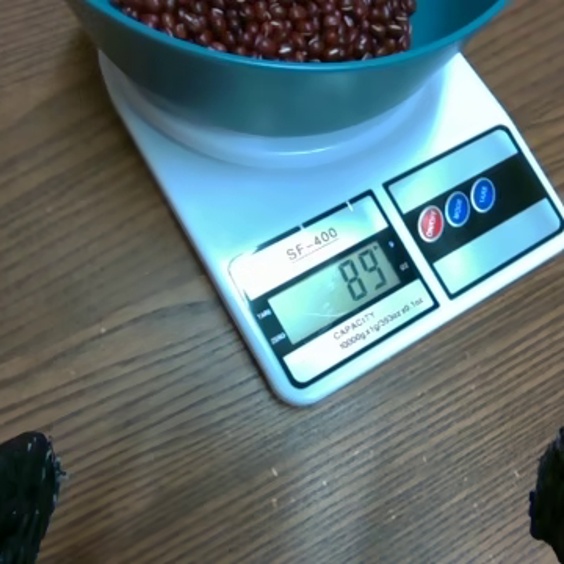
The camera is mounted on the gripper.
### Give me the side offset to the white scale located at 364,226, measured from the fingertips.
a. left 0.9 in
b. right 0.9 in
b

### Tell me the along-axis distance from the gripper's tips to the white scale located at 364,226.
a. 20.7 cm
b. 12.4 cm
b

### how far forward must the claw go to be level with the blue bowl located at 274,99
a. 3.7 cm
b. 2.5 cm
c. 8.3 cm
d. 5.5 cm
c

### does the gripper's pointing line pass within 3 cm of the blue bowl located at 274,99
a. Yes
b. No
b

